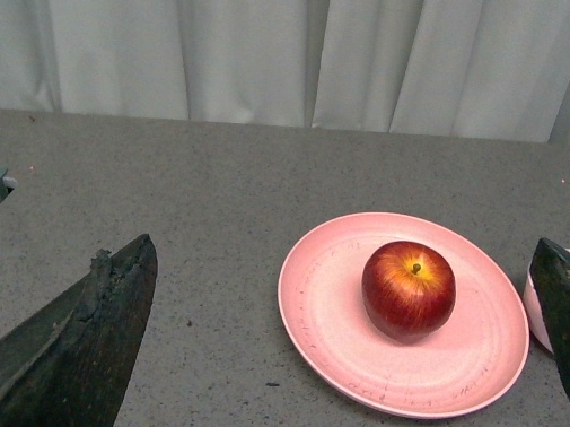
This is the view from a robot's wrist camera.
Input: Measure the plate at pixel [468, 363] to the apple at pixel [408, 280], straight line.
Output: Close to 9.7 cm.
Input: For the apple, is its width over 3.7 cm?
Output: yes
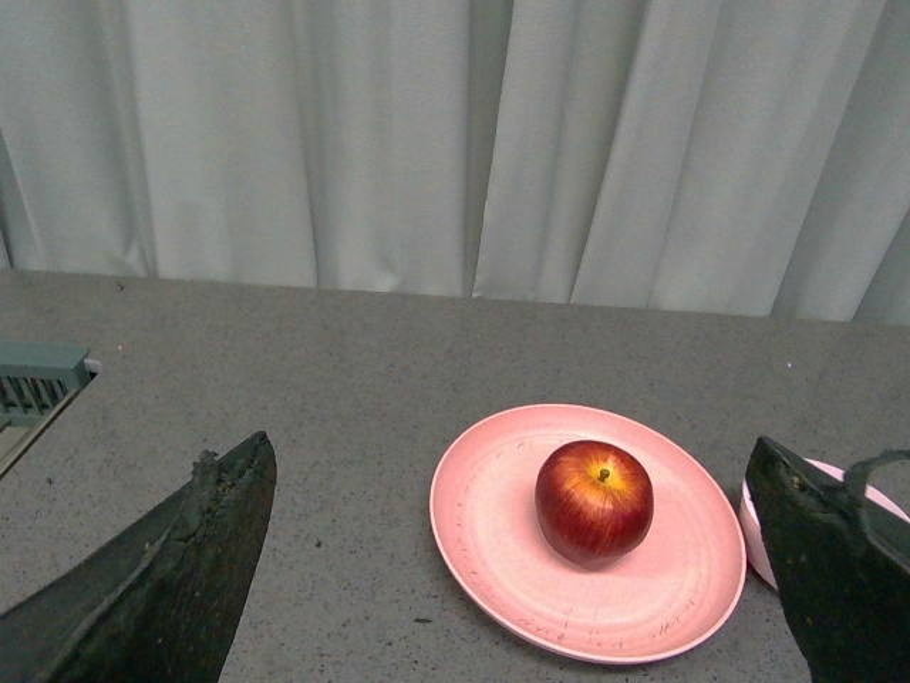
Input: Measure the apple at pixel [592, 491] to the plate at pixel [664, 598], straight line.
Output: Close to 9.5 cm.
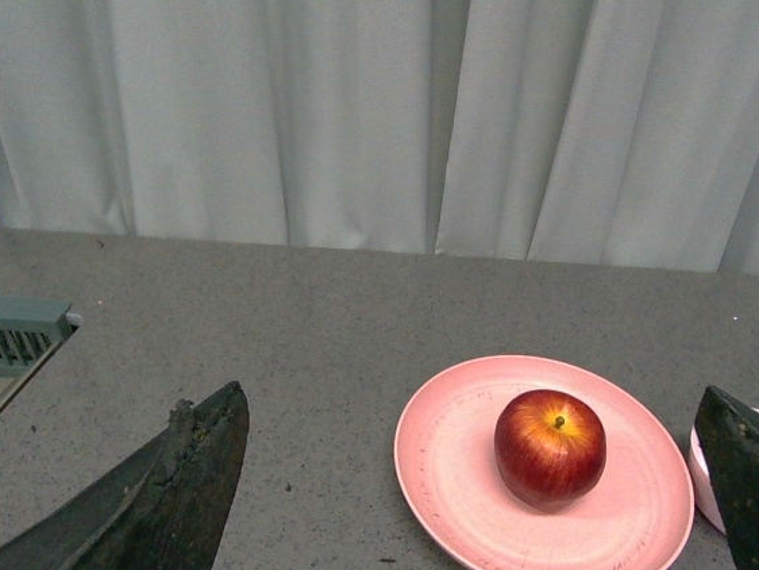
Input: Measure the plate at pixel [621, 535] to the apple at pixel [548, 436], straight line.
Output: Close to 9.7 cm.
